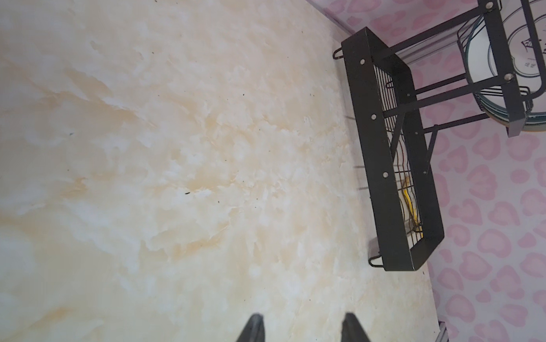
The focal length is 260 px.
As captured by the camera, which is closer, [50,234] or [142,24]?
[50,234]

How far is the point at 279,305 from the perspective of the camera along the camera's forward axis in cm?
29.2

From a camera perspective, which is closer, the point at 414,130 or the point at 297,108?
the point at 297,108

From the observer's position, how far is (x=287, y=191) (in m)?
0.34

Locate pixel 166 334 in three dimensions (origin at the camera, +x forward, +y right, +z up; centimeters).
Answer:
(21.0, -8.0, -11.8)

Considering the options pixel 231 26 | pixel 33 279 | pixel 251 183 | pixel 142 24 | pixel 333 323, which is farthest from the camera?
pixel 333 323

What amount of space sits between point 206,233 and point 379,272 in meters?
0.36

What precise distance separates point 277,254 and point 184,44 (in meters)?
0.23

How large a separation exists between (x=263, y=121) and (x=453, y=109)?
636 mm

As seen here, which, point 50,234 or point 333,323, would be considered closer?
point 50,234

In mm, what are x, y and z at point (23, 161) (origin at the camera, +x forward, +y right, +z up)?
(178, -150, 5)

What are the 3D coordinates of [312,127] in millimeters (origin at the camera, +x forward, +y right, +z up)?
(405, 63, 62)

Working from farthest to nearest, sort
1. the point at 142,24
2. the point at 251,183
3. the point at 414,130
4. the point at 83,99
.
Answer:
1. the point at 414,130
2. the point at 251,183
3. the point at 142,24
4. the point at 83,99

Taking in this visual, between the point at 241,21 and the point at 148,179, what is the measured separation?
221 mm

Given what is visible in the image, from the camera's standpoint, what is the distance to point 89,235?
0.630ft

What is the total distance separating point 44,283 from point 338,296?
32.2 centimetres

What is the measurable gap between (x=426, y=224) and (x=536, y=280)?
0.950 feet

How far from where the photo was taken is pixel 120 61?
22.9cm

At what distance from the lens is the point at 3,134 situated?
0.17m

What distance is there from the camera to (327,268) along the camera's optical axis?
14.34 inches

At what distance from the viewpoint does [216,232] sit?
0.26 metres

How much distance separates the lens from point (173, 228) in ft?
0.76

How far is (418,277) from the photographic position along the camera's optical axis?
2.011 feet
